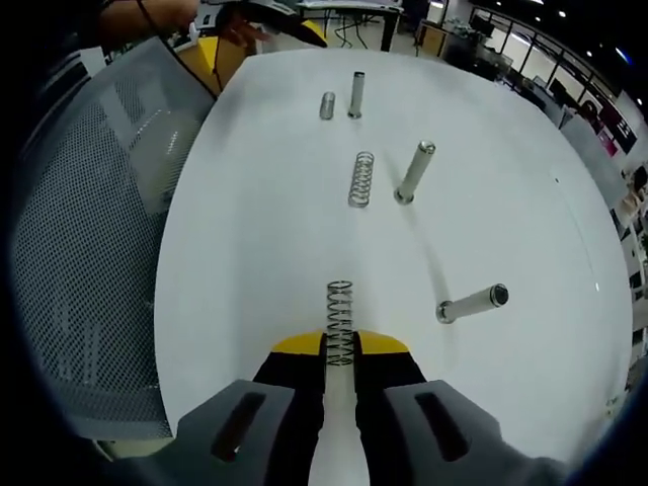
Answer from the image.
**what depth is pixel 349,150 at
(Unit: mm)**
roughly 194mm

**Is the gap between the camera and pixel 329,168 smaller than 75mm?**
no

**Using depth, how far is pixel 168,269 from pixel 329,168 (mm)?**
roughly 162mm

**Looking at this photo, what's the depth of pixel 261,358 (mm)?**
roughly 111mm

